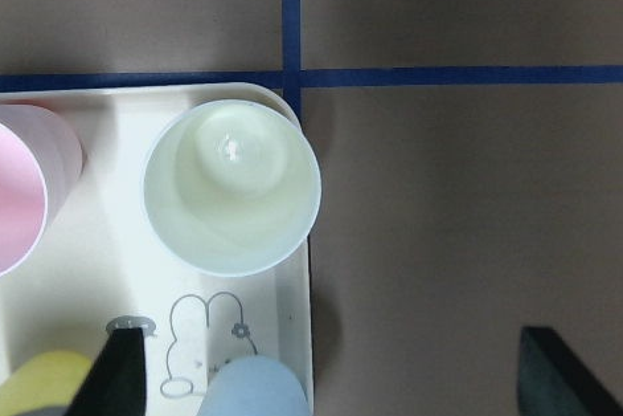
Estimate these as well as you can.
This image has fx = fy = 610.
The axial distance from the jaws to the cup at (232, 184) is 18.6 cm.
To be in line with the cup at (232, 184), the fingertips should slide 4.7 cm left.
